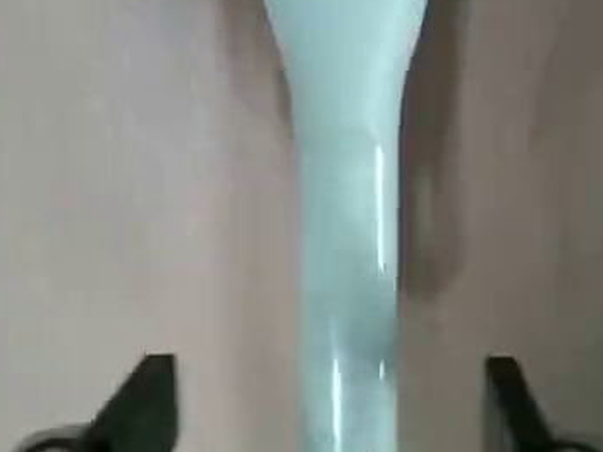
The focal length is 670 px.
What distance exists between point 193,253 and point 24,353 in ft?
0.295

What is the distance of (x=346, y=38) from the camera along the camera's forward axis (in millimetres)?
132

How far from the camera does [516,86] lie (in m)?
0.191

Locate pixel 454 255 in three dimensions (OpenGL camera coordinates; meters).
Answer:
(0.053, -0.010, -0.228)

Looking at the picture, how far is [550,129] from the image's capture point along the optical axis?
0.647ft

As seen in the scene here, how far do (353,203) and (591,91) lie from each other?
0.092 m

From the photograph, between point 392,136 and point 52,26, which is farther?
point 52,26

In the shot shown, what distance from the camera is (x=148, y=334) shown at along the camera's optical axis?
26.6cm

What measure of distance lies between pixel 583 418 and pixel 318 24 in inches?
8.28

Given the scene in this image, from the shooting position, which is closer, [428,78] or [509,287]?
[428,78]

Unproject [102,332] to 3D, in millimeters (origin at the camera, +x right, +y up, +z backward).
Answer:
(-75, -40, -268)

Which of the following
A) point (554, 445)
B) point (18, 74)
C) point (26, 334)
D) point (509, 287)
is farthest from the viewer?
point (26, 334)

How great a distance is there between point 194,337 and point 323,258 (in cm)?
12.6

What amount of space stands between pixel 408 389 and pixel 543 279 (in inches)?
2.87

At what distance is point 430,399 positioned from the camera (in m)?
0.269

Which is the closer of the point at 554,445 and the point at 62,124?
the point at 554,445

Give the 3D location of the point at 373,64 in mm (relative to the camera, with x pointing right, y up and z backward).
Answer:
(15, 33, -135)

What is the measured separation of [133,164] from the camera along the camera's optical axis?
223mm

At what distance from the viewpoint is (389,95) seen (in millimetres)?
141

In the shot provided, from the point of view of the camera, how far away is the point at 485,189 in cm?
21.2

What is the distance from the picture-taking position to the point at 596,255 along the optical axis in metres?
0.221

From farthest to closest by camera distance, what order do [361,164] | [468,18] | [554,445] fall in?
1. [468,18]
2. [361,164]
3. [554,445]

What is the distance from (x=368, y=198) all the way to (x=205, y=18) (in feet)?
0.269
